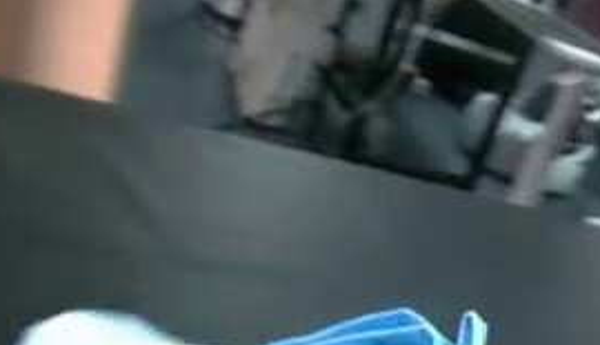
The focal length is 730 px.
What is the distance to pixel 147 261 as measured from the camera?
1.443 feet

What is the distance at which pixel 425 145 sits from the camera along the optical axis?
10.461 ft

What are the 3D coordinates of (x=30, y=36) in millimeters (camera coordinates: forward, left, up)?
(1946, 640, 323)

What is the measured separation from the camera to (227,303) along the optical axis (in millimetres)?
425

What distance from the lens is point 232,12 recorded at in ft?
12.096

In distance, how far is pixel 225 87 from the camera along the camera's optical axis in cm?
306.5

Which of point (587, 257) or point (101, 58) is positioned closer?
point (587, 257)

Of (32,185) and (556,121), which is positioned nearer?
(32,185)

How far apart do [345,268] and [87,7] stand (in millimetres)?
1260

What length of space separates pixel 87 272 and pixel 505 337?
261 millimetres

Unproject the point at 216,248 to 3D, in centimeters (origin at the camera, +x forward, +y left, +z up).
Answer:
(47.3, 5.0, -4.8)

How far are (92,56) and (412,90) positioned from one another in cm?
251.5

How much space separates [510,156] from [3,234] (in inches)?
108.82

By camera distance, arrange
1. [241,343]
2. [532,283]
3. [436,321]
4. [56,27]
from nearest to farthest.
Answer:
[241,343], [436,321], [532,283], [56,27]

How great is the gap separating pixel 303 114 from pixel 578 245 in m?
1.995

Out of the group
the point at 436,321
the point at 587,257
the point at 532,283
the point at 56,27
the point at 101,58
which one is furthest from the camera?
the point at 56,27

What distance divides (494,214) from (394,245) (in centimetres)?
15.6

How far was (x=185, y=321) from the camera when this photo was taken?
1.317 feet

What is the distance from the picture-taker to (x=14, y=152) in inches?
19.89

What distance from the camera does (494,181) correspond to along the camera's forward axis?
304.2cm

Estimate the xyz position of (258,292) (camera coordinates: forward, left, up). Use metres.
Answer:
(0.442, 0.023, -0.072)

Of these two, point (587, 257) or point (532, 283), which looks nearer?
point (532, 283)

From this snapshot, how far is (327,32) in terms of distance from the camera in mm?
2389
